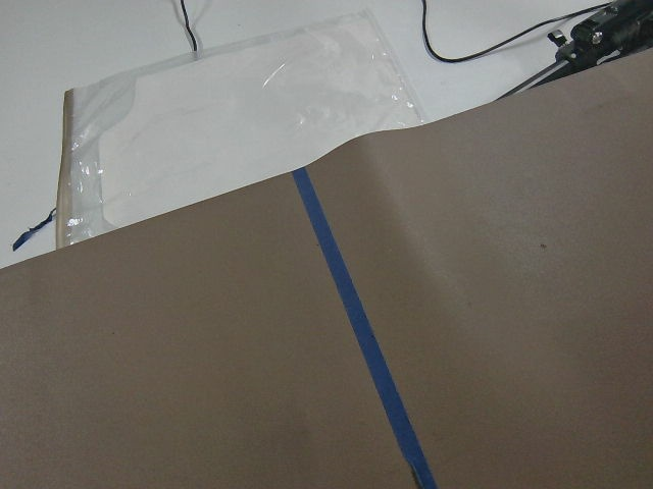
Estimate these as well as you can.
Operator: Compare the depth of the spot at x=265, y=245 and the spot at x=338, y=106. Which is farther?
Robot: the spot at x=338, y=106
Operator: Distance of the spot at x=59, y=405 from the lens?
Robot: around 10.8 inches
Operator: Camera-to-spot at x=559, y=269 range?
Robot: around 11.1 inches
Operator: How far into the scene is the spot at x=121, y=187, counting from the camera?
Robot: around 18.8 inches
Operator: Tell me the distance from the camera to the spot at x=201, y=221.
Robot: around 12.8 inches
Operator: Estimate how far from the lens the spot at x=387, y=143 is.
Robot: around 13.3 inches
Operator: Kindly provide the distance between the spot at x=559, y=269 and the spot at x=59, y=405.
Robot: around 12.0 inches
